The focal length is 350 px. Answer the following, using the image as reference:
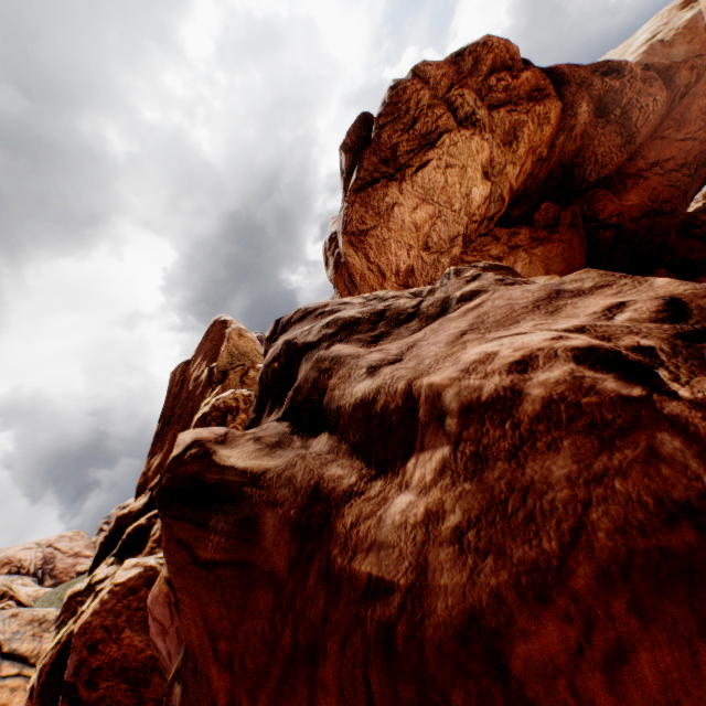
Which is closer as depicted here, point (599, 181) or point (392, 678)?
point (392, 678)

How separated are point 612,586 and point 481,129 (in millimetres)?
31069

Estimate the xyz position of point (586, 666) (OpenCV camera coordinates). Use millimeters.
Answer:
(1947, 2619, 2945)

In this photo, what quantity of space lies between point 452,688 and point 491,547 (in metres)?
1.35

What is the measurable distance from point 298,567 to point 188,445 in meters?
4.26

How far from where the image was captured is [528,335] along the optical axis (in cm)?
499

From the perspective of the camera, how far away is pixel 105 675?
40.4ft

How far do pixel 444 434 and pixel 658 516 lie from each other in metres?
2.27

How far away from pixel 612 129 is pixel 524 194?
291 inches

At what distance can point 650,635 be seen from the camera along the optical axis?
2836 mm

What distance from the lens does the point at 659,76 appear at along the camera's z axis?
1122 inches

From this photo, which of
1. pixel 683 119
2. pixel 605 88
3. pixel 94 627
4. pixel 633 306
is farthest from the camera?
pixel 683 119

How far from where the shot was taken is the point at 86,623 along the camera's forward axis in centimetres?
1275

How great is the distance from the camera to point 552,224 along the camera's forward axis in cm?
3403

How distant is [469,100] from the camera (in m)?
26.2

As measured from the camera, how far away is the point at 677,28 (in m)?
30.0

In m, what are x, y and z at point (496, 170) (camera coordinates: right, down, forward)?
(11.32, -14.35, 27.75)

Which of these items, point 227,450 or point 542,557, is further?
point 227,450

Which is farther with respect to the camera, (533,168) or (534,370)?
(533,168)

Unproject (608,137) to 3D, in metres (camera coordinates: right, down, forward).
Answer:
(20.72, -17.50, 28.64)

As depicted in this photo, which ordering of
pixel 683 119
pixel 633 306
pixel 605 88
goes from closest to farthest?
1. pixel 633 306
2. pixel 605 88
3. pixel 683 119

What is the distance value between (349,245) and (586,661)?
30.6 m

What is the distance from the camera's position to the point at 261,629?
550cm
